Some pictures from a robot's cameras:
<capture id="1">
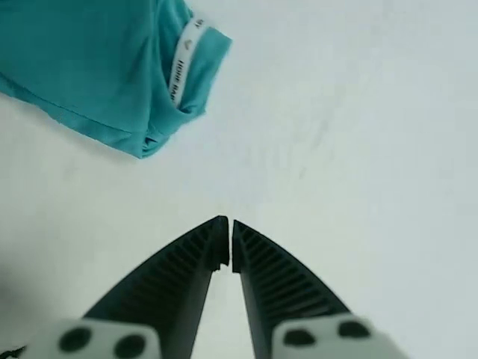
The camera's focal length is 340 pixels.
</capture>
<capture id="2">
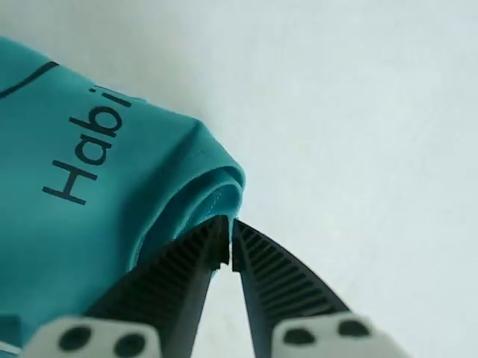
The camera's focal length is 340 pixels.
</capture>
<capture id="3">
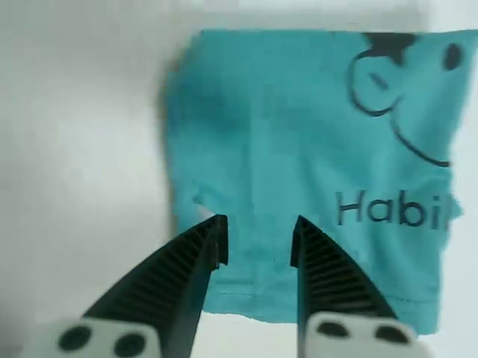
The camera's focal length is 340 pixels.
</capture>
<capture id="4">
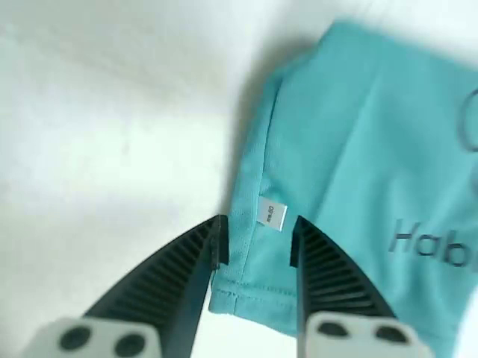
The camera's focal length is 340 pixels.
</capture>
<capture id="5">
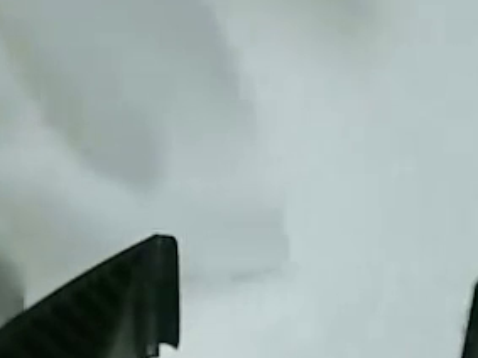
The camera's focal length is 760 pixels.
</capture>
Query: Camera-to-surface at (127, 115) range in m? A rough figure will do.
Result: 0.16 meters
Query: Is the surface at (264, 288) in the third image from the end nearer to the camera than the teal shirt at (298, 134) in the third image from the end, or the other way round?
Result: The teal shirt at (298, 134) in the third image from the end
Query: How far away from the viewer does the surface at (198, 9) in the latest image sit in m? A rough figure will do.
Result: 0.15 meters
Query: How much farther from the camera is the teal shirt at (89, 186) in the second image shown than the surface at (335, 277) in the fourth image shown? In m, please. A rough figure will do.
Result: 0.05 meters
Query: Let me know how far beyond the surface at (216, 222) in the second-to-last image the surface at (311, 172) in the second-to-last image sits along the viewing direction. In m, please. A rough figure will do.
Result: 0.03 meters
